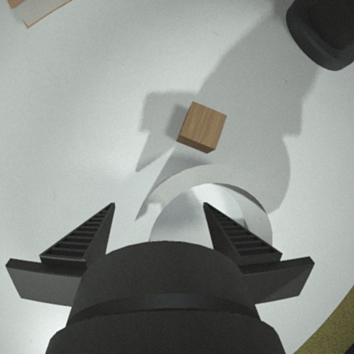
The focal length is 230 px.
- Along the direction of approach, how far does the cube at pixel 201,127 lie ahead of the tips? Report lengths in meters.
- 0.019 meters
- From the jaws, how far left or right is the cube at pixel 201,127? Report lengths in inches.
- right by 1.1 inches
